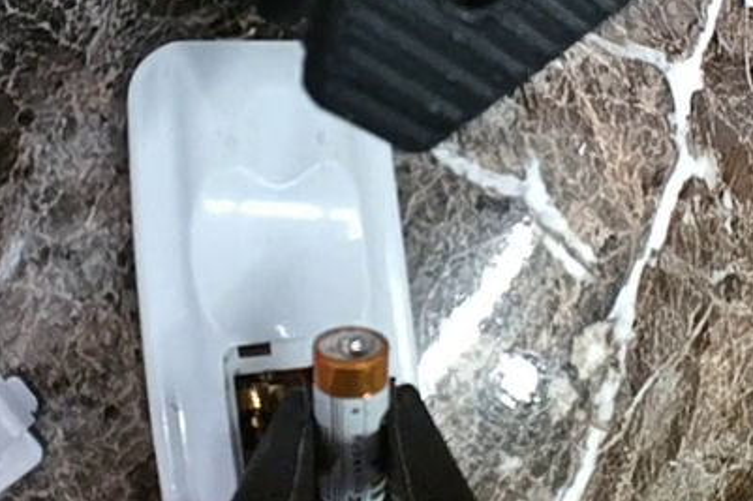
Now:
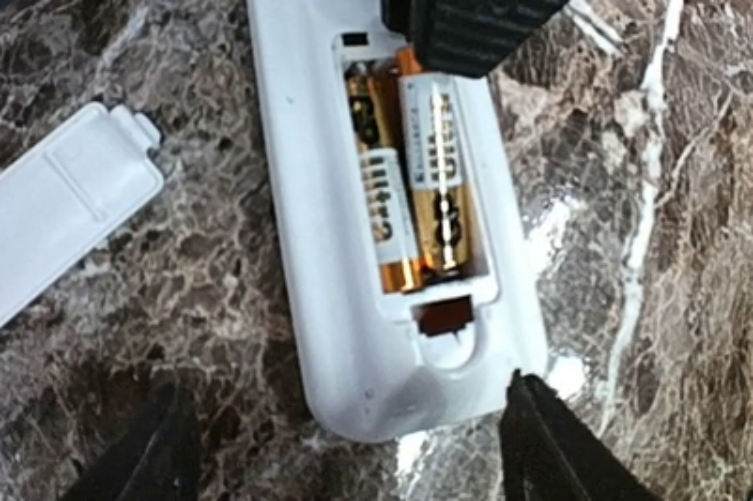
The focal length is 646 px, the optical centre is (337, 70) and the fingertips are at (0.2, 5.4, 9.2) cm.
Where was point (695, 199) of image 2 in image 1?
[646, 437]
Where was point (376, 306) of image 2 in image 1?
out of view
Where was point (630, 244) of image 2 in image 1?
[561, 496]
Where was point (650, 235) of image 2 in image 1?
[587, 483]
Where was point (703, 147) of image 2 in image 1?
[666, 376]
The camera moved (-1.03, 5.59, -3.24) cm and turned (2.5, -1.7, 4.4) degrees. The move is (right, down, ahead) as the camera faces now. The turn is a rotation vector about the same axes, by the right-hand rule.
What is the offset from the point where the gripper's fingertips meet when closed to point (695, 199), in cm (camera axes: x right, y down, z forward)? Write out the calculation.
Same point in image 1: (646, 437)
Lens distortion: too large to triangulate
Depth ≈ 15.8 cm
Right of the camera ≈ 10.0 cm
Down from the camera ≈ 3.6 cm
Offset = (right, down, depth) − fingertips = (10.0, 3.6, 15.8) − (0.2, 5.4, 9.2) = (9.8, -1.8, 6.6) cm
Between the fingers? no
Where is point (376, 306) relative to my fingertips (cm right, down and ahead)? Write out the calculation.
Same point in image 1: out of view, so can't triangulate
Depth ≈ 11.0 cm
Right of the camera ≈ 0.7 cm
Down from the camera ≈ 4.2 cm
Offset = (right, down, depth) − fingertips = (0.7, 4.2, 11.0) − (0.2, 5.4, 9.2) = (0.5, -1.2, 1.8) cm
Between the fingers? no
